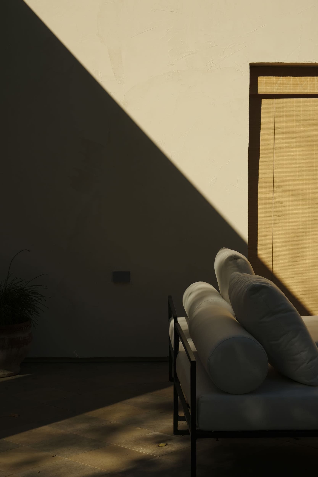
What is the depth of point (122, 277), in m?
4.828
